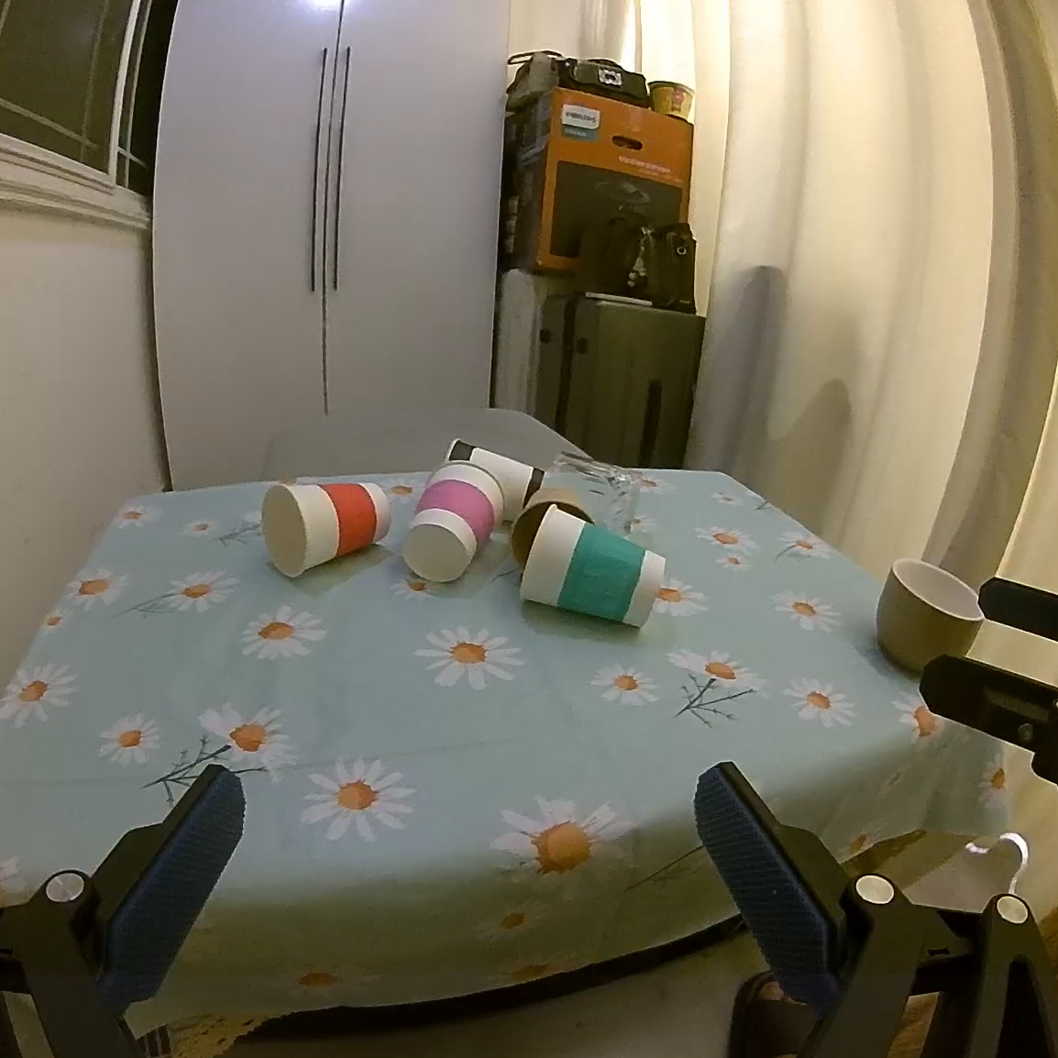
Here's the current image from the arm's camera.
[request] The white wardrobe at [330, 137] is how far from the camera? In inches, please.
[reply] About 44 in.
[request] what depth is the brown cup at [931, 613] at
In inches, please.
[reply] Maybe 13 in.
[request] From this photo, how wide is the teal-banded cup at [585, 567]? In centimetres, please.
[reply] 6 cm, roughly.
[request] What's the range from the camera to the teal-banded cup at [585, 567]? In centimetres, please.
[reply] About 38 cm from the camera.
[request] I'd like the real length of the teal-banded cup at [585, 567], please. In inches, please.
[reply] I'd say 4 in.
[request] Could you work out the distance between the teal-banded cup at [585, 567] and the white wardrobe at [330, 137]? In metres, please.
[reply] Around 1.54 m, point to point.
